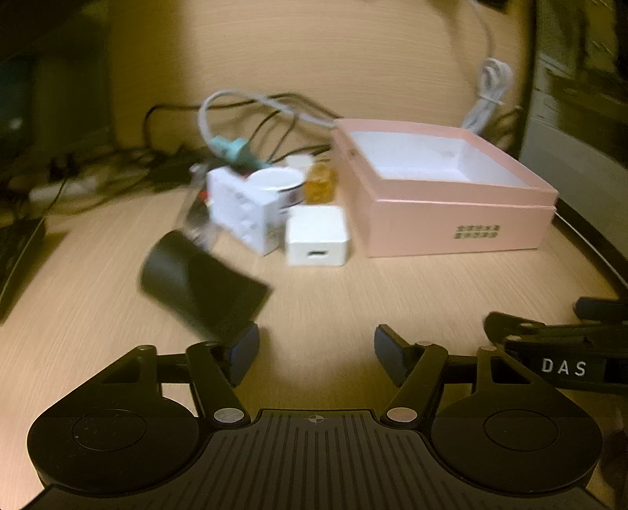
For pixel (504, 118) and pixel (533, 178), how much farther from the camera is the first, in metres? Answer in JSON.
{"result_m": 0.140}

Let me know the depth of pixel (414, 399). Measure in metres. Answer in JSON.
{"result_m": 0.066}

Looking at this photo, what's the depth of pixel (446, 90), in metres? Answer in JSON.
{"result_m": 0.359}

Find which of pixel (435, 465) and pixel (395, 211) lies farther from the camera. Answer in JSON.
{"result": "pixel (395, 211)"}

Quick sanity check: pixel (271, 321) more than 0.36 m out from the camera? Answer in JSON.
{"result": false}

